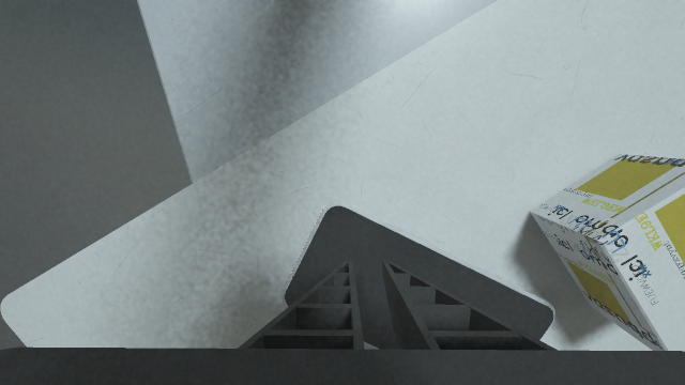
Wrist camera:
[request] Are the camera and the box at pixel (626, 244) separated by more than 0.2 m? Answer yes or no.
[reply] no
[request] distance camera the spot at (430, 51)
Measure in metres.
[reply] 0.157 m
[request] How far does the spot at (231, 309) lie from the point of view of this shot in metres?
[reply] 0.188 m
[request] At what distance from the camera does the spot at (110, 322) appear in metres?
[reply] 0.192 m
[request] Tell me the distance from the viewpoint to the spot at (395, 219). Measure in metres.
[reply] 0.175 m
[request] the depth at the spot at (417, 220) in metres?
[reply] 0.175 m
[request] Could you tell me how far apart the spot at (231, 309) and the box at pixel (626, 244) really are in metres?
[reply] 0.203 m
